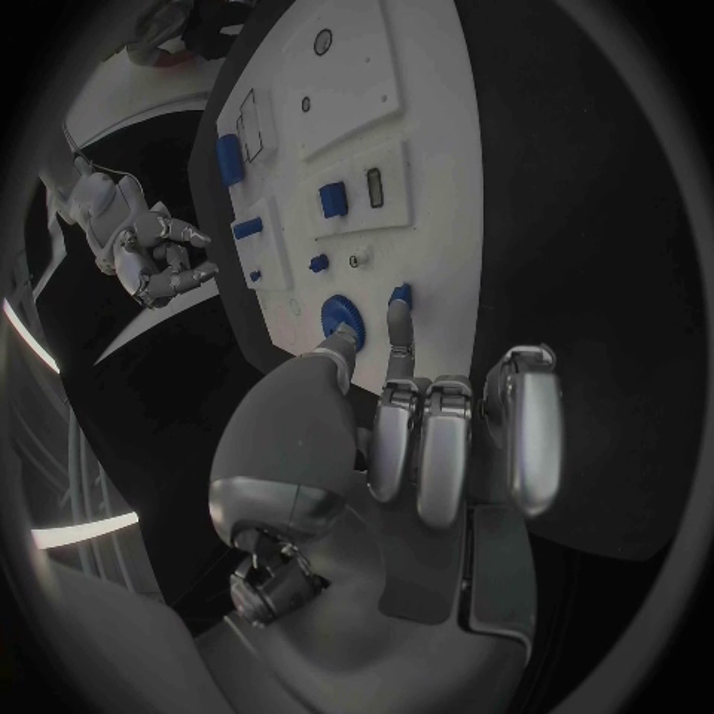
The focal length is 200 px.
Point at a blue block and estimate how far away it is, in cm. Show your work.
Position in the image: (333, 197)
Opposite edges: (331, 183), (336, 214)
Apparent size = √((336 − 331)² + (214 − 183)²) = 31 px
Physical size ≈ 2.0 cm
Distance = focal length × physical size ÷ apparent size = 200 × 2.0 ÷ 31 = 12.9 cm
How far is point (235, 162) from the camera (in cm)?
20.0
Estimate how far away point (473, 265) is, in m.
0.118
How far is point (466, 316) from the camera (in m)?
0.137
